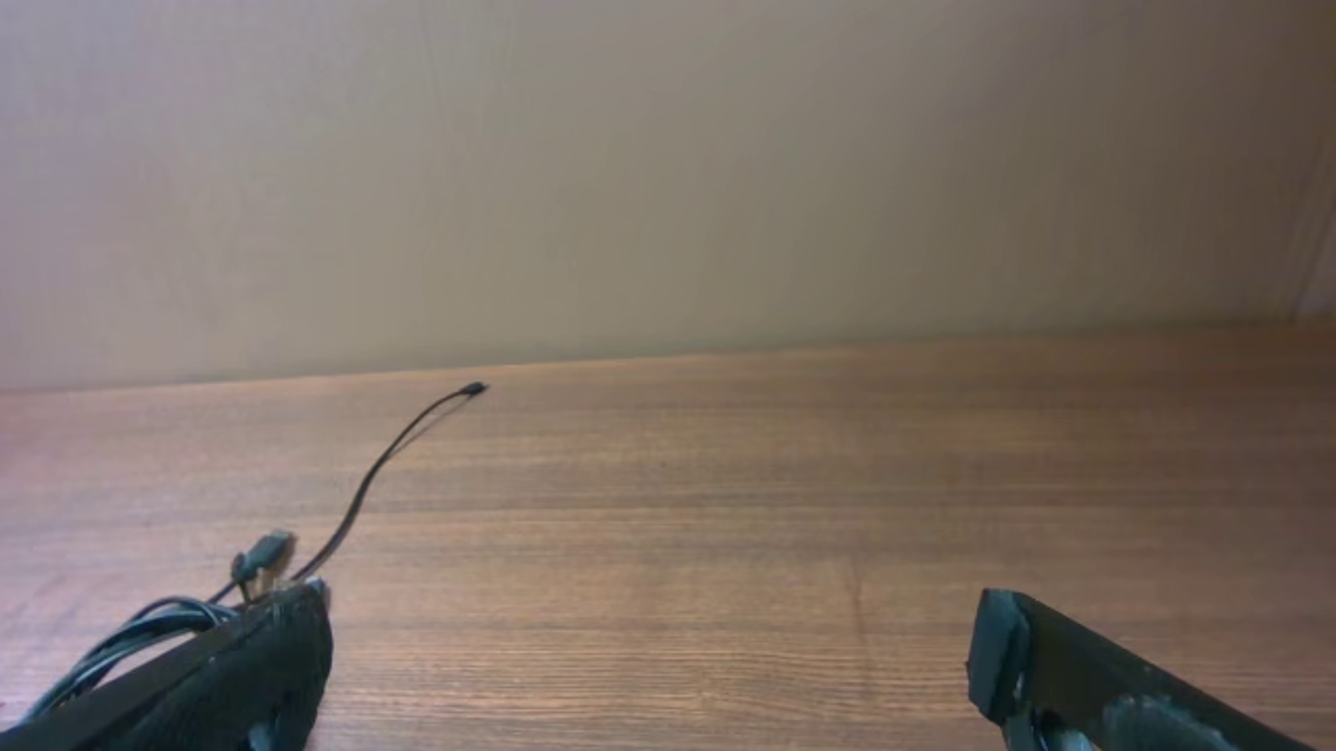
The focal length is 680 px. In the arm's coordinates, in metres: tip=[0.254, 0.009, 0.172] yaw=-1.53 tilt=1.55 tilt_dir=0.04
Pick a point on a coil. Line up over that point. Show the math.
Coil: pixel (145, 624)
Where the gripper would land: below the image
Offset right in the image ≈ -0.267 m
Offset up in the image ≈ 0.170 m
Image right, in the arm's axes = (cos(yaw), sin(yaw)) = (cos(-1.53), sin(-1.53)) = (0.041, -0.999)
Image up, in the arm's axes = (-sin(yaw), cos(yaw)) = (0.999, 0.041)
Move = offset right × image right + offset up × image up = -0.267 × (0.041, -0.999) + 0.170 × (0.999, 0.041) = (0.159, 0.274) m
New position = tip + move = (0.254, 0.009) + (0.159, 0.274) = (0.413, 0.283) m
Length of the move = √(0.159² + 0.274²) = 0.317 m
Already lined up (within 0.02 m)? 0.317 ≥ 0.02, so no
